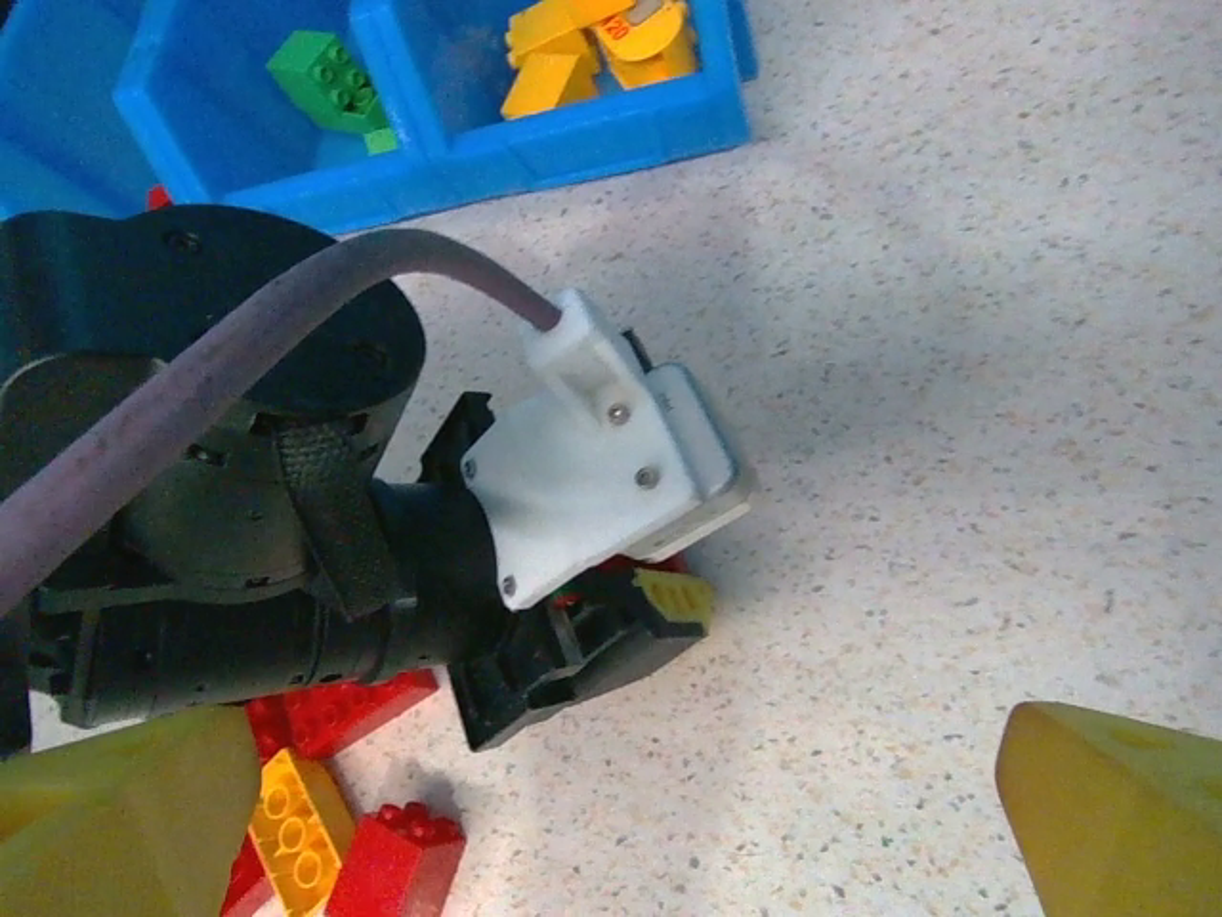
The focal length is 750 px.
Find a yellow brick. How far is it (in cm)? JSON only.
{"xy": [554, 81], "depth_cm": 37.9}
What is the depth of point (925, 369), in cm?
29.7
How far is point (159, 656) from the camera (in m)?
0.164
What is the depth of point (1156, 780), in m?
0.069
